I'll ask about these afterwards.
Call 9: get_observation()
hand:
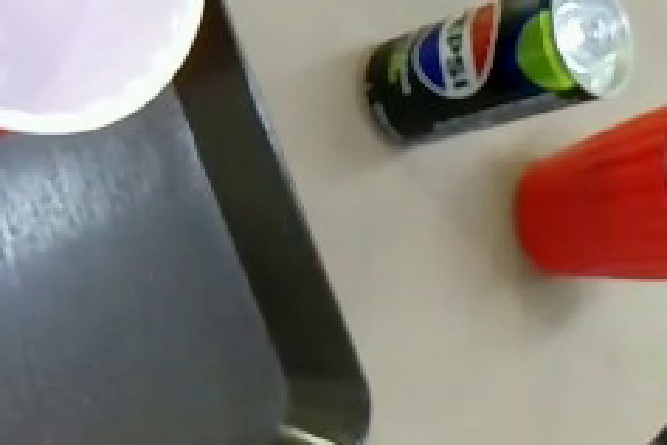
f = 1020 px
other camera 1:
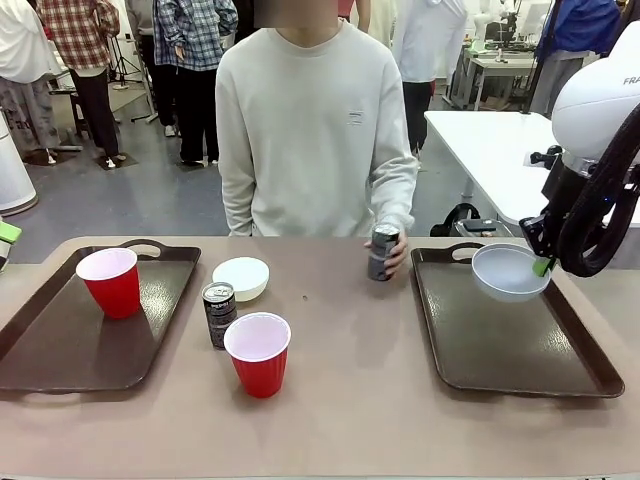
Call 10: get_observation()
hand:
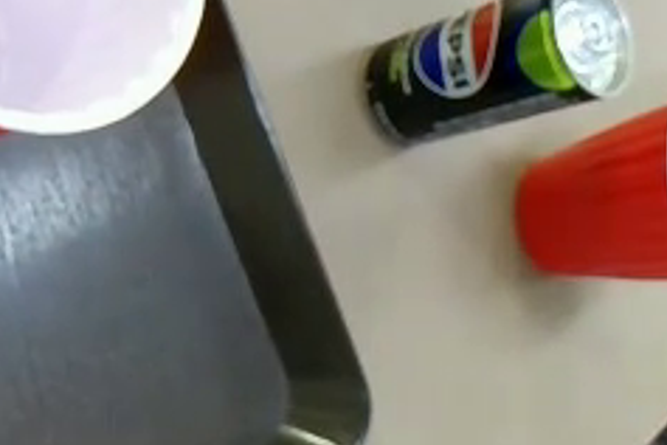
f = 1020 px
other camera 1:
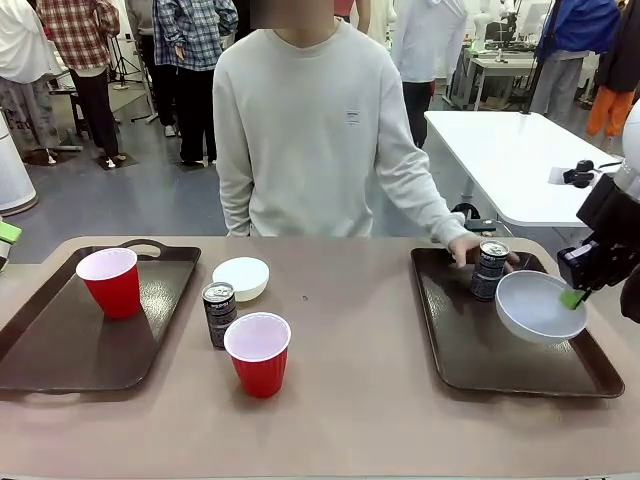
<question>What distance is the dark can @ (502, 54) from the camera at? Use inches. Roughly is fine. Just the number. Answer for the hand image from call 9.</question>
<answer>16</answer>
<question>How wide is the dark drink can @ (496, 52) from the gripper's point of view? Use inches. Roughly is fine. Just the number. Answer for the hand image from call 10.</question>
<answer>2</answer>
